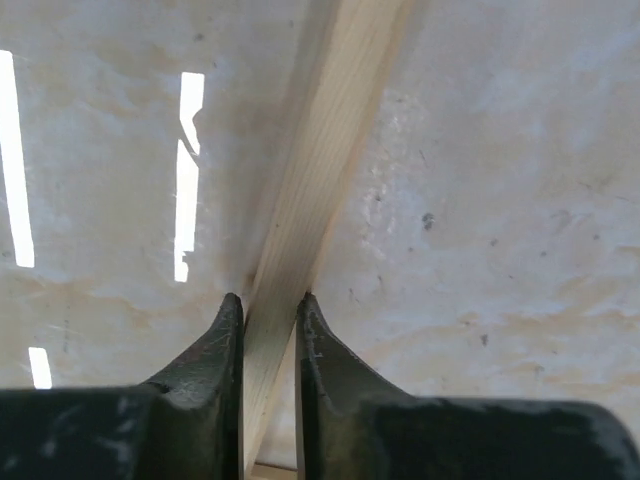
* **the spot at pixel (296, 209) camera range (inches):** 5.7
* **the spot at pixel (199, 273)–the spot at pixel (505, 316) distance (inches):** 4.6
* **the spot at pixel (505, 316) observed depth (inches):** 6.6
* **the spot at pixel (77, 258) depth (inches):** 5.7
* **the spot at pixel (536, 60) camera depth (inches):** 5.2
